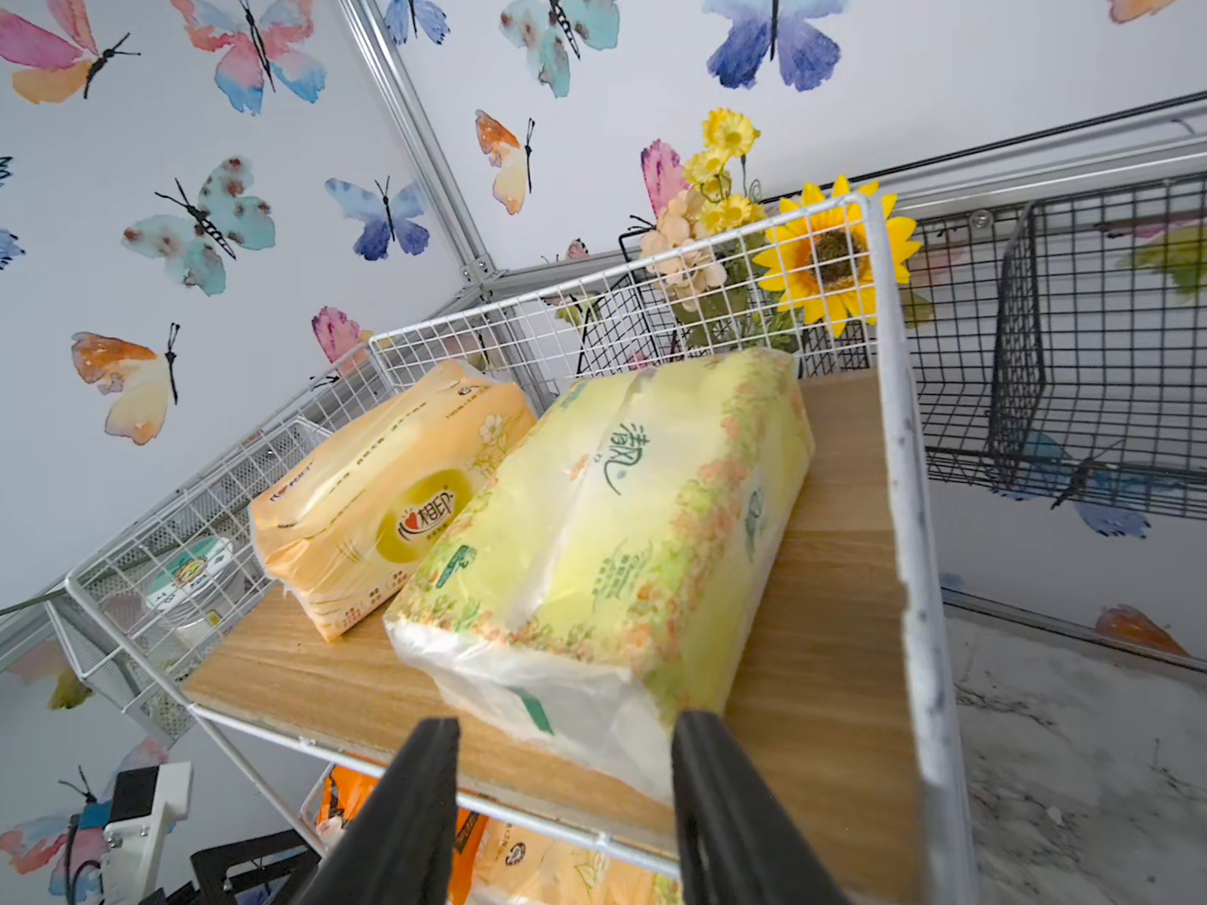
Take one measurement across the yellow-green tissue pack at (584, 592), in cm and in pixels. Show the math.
Actual span: about 12.0 cm
Edge pixels: (521, 738), (684, 361)
Apparent span = sqrt((684 - 521)^2 + (738 - 361)^2) = 411 px
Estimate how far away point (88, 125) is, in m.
0.540
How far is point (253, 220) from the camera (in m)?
0.639
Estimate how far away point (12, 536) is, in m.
0.528
